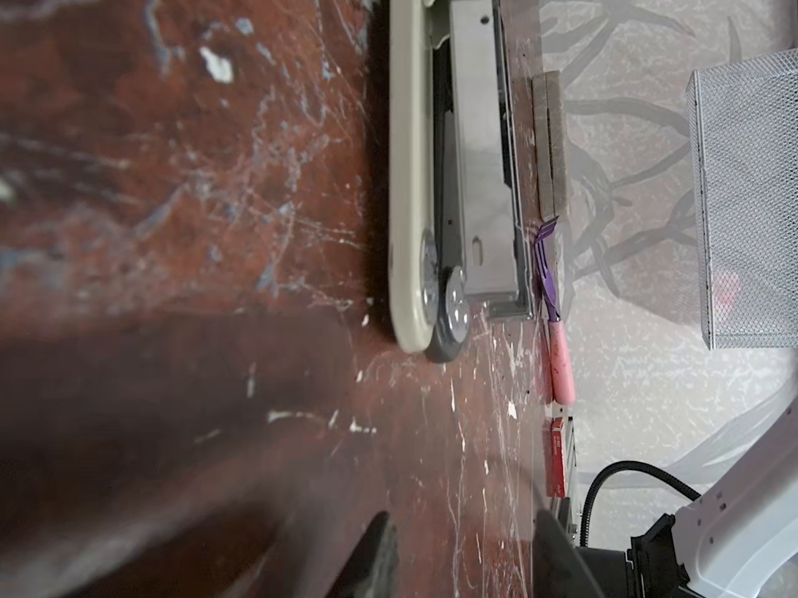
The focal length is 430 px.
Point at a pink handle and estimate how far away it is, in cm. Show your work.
Pixel: (561, 366)
Edge pixels: (557, 321), (565, 405)
Apparent span = sqrt((565 - 557)^2 + (405 - 321)^2) = 84 px
Physical span ≈ 9.9 cm
Distance from the camera = focal length * physical span / apparent span = 430 * 9.9 / 84 = 50.7 cm
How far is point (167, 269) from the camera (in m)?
0.07
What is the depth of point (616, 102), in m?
0.68
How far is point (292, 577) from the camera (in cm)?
8.9
